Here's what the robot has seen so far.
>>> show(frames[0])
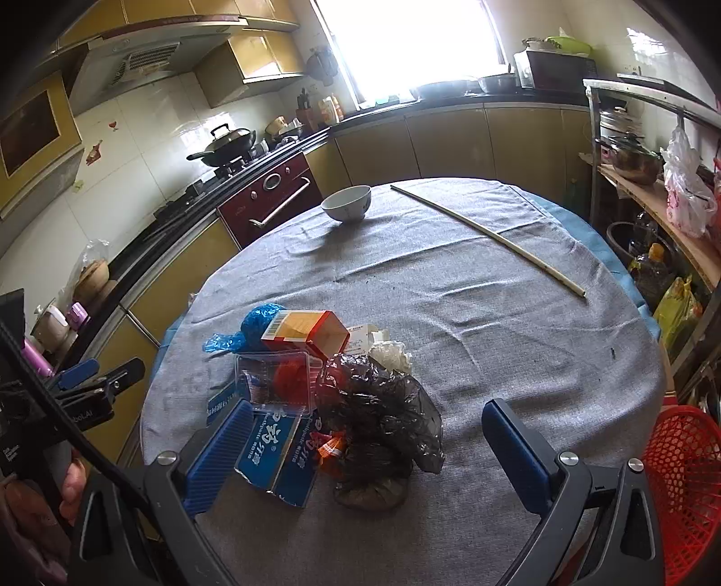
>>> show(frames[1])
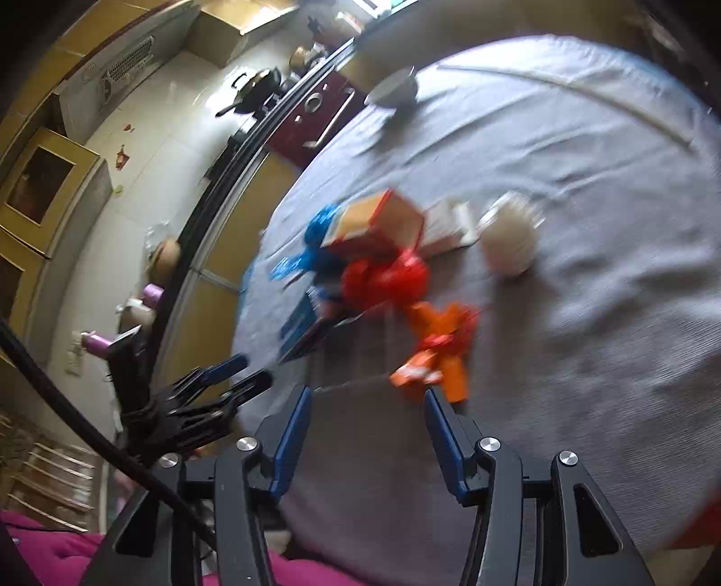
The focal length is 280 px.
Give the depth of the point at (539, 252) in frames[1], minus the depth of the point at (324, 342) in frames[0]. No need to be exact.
-0.12 meters.
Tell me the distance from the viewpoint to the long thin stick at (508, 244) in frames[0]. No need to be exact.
0.37 meters.
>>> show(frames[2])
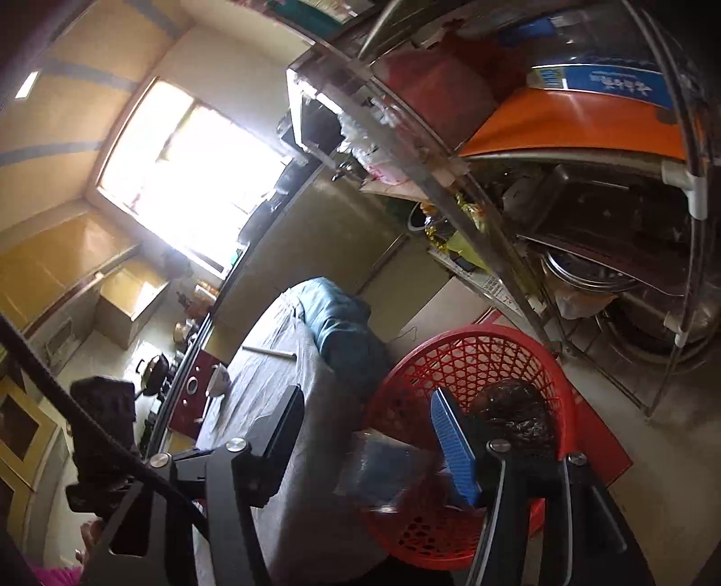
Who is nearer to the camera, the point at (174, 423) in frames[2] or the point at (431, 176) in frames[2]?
The point at (431, 176) in frames[2].
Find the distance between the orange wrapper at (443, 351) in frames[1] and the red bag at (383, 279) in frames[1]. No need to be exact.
0.07 meters.
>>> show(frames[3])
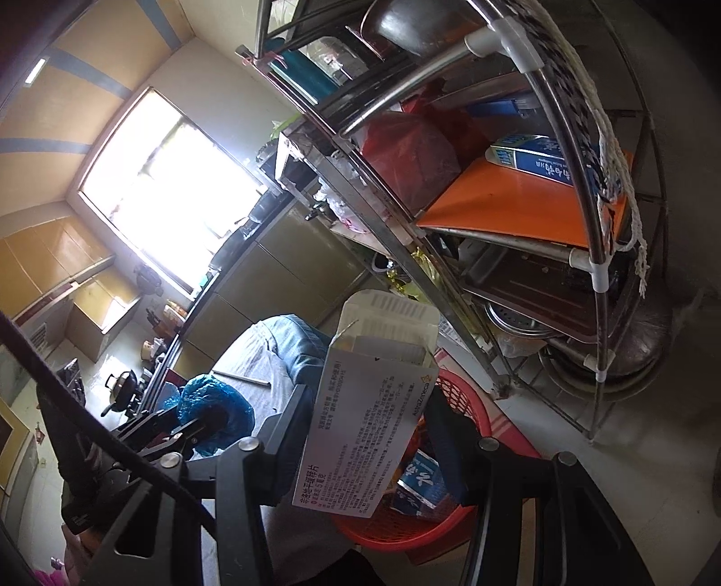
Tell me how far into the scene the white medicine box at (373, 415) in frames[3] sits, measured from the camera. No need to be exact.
0.11 meters.
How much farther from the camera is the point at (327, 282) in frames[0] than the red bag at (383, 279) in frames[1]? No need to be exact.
0.25 meters.
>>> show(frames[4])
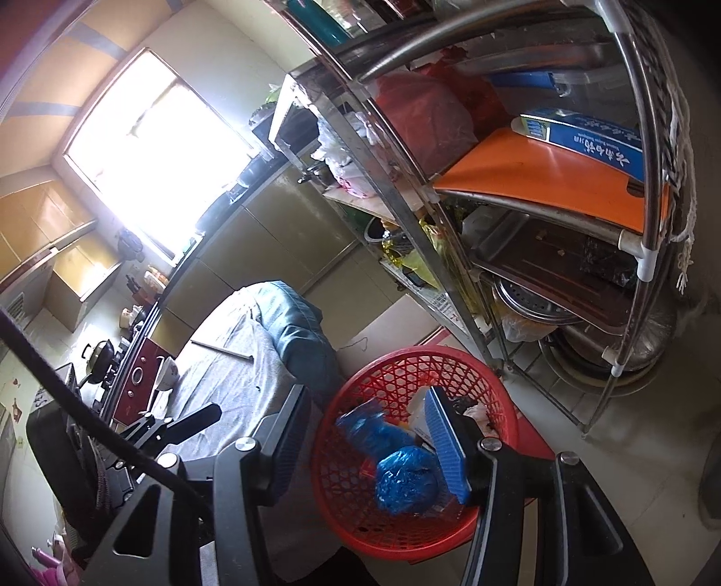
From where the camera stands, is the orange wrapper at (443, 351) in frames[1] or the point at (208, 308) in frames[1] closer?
The orange wrapper at (443, 351) in frames[1].
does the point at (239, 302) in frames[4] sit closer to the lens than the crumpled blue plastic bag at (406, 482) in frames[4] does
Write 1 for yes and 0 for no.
0
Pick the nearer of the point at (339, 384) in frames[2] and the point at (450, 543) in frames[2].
The point at (450, 543) in frames[2].
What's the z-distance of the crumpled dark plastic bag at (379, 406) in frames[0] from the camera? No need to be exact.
0.20 meters.
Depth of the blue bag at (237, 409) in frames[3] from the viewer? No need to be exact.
0.21 meters.
